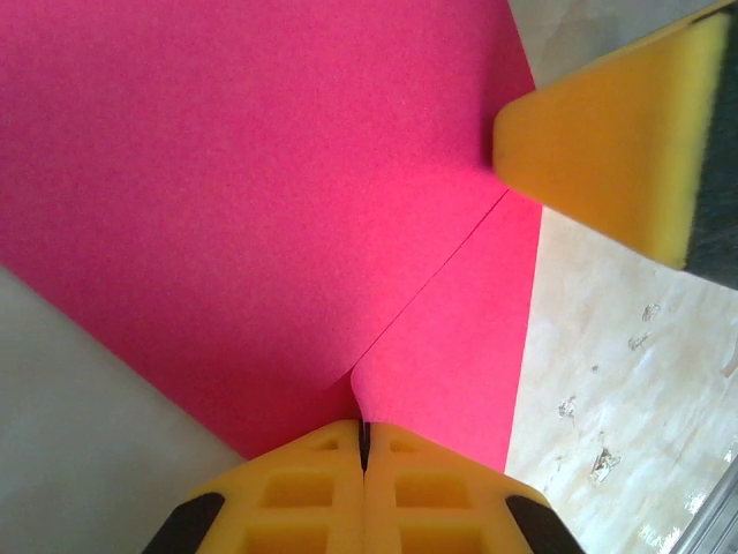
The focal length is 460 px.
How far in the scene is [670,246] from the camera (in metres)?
0.07

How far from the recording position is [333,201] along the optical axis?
0.08m

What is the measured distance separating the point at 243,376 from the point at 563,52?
9.8 cm

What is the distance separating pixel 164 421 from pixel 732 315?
223 millimetres

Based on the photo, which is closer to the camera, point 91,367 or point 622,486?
point 91,367

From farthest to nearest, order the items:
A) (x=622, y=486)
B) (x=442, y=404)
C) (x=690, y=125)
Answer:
1. (x=622, y=486)
2. (x=442, y=404)
3. (x=690, y=125)

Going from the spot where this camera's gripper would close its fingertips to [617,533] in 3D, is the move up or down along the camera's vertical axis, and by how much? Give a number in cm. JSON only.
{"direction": "down", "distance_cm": 6.7}

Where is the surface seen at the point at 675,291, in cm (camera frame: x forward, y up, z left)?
(15.7, -0.4, -11.0)

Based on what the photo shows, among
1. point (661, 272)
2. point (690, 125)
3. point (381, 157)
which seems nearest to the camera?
point (690, 125)

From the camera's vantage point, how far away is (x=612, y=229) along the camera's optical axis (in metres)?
0.07

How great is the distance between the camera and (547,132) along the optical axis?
0.08 meters

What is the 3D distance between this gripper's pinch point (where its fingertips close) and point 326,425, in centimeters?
1.1

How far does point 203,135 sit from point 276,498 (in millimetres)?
57

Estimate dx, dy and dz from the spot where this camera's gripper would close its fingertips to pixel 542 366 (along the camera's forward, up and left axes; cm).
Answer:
(3.1, 1.1, -4.9)

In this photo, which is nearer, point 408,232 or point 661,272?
point 408,232

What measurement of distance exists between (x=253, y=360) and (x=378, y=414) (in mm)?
32

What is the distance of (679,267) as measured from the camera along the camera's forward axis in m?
0.07

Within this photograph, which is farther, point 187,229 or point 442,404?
point 442,404

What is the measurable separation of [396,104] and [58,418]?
74mm

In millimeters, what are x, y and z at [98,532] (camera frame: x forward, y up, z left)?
(72, -40, 42)

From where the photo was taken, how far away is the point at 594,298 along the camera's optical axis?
0.13 m

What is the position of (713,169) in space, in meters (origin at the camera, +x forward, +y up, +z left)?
(0.064, 0.016, -0.050)

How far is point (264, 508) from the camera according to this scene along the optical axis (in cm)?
6.1

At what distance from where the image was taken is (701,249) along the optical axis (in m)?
0.07

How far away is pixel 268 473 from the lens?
0.07 meters

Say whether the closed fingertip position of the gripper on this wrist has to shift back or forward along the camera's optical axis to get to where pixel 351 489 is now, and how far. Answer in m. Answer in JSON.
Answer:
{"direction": "back", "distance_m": 0.028}

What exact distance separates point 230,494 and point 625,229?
73 millimetres
